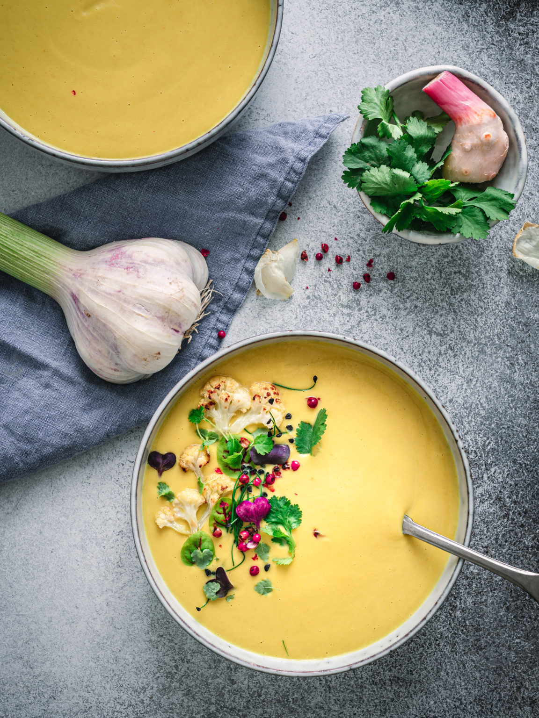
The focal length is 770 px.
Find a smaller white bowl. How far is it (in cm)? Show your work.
Position in the image: (424, 103)
Edge pixels: (418, 69), (496, 222)
Span in the image = sqrt((496 - 418)^2 + (222 - 69)^2) = 172 px
Actual span: about 8.1 cm
Distance = focal length * actual span / span in the image = 770 * 8.1 / 172 = 36.3 cm
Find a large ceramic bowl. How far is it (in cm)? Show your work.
Position in the image: (277, 661)
Edge pixels: (220, 652), (398, 362)
Span in the image = sqrt((398 - 220)^2 + (652 - 362)^2) = 340 px
Actual span: about 15.8 cm
Distance = focal length * actual span / span in the image = 770 * 15.8 / 340 = 35.8 cm
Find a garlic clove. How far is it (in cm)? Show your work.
Position in the image: (277, 271)
Edge pixels: (266, 297), (292, 239)
Span in the image = sqrt((292 - 266)^2 + (297 - 239)^2) = 64 px
Actual span: about 3.2 cm
Distance = focal length * actual span / span in the image = 770 * 3.2 / 64 = 38.5 cm
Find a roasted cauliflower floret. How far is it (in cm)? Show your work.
Position in the image: (261, 408)
Edge pixels: (238, 433), (277, 391)
Span in the image = sqrt((277 - 238)^2 + (433 - 391)^2) = 57 px
Actual span: about 2.8 cm
Distance = focal length * actual span / span in the image = 770 * 2.8 / 57 = 37.8 cm
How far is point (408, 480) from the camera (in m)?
0.367
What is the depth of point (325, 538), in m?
0.366
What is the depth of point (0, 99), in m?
0.344
